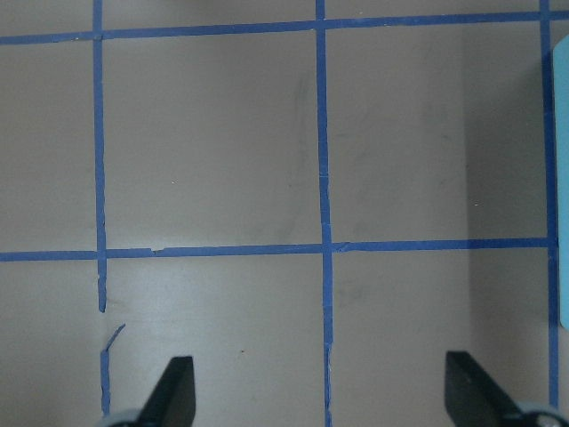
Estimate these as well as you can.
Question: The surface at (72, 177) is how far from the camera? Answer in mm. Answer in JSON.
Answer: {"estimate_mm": 455}

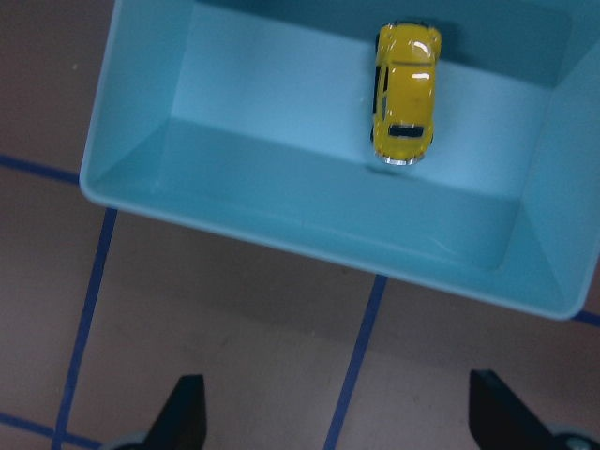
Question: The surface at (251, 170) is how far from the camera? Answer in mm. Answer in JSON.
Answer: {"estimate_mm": 366}

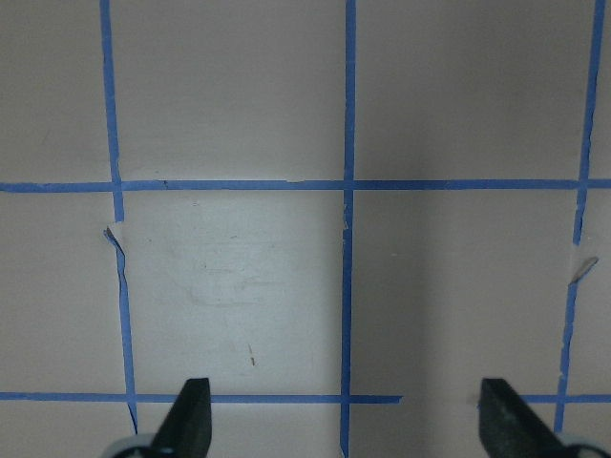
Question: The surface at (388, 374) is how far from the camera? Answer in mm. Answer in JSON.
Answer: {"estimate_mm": 492}

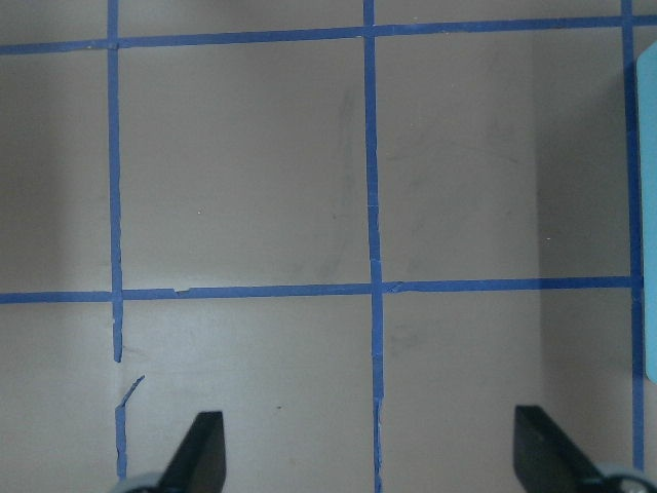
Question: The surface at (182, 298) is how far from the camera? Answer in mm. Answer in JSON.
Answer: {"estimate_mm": 454}

